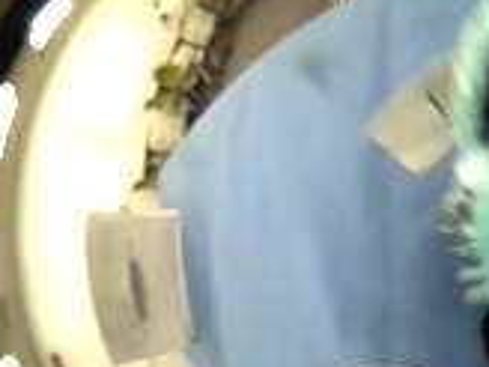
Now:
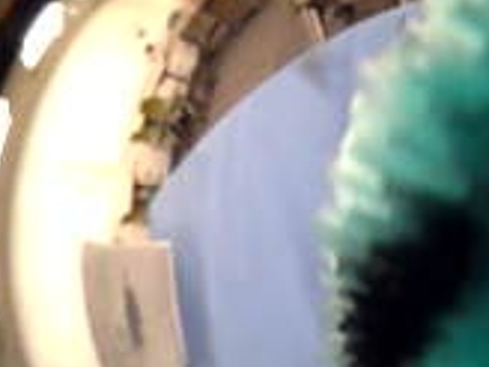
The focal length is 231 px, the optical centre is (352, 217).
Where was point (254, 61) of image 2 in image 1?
[272, 28]
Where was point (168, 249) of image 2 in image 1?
[176, 220]
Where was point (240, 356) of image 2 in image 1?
[244, 339]
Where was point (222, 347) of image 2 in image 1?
[226, 327]
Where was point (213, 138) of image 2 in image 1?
[223, 108]
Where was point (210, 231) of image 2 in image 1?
[217, 207]
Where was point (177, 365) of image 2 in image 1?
[182, 338]
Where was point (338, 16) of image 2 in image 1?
out of view
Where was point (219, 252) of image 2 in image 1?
[226, 230]
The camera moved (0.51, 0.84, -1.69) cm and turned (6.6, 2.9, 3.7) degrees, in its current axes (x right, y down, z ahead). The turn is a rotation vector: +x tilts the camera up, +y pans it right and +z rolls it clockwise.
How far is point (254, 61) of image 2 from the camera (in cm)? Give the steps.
Same point in image 1: (272, 28)
Lens distortion: too large to triangulate
Estimated depth ≈ 173.8 cm
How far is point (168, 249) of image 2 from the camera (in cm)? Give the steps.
Same point in image 1: (176, 220)
Lens distortion: too large to triangulate
Estimated depth ≈ 30.5 cm
